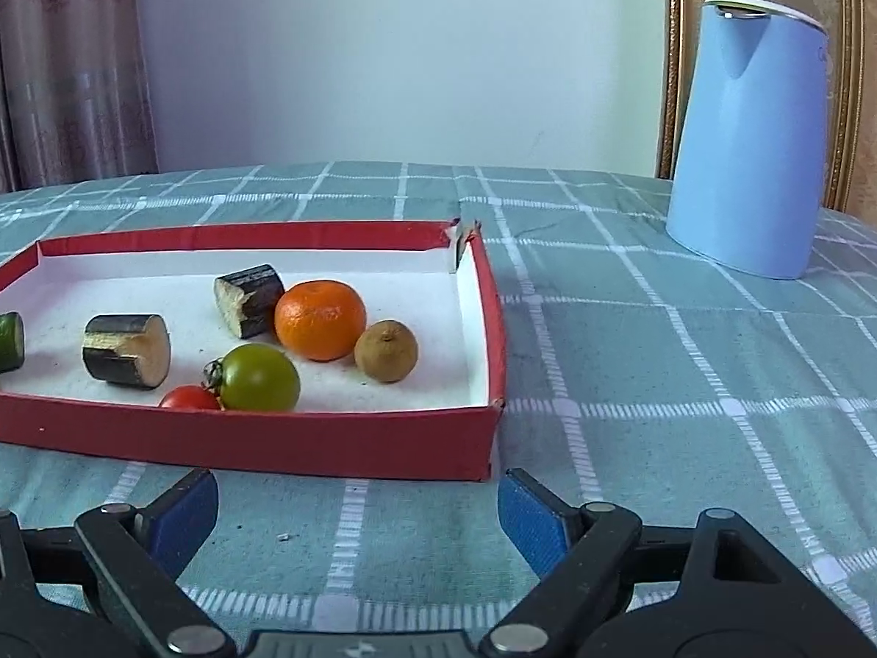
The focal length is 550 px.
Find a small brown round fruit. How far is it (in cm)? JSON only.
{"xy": [387, 349], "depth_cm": 24.6}
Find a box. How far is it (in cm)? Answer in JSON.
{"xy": [423, 276], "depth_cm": 35.1}
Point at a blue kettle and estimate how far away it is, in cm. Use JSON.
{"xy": [750, 163], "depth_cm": 34.4}
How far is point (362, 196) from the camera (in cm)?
52.5
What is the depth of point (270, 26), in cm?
109.0
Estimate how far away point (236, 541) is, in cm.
17.9
